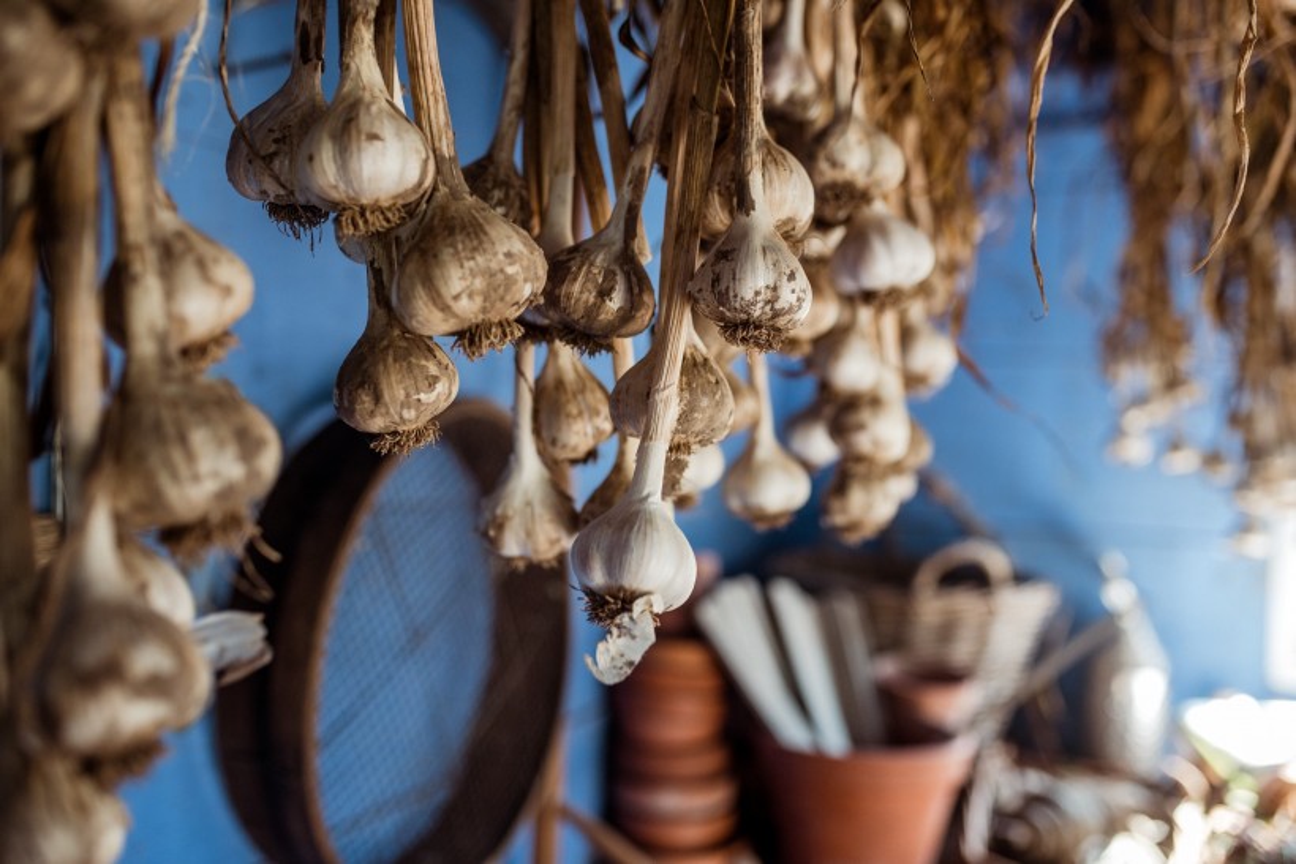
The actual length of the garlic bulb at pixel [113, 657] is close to 0.071 m.
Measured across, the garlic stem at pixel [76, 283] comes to 0.013 m.
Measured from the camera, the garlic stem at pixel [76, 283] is 0.417 m away.
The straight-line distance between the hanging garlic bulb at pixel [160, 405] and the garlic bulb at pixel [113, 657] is 0.074 m.
